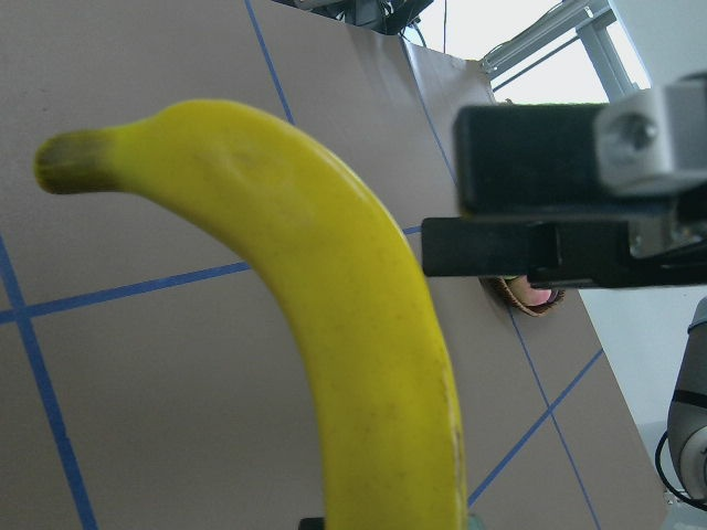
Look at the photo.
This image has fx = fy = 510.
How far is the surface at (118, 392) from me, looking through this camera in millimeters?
442 mm.
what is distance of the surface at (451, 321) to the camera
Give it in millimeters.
844 mm.
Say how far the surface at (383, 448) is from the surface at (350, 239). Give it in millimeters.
46 mm.
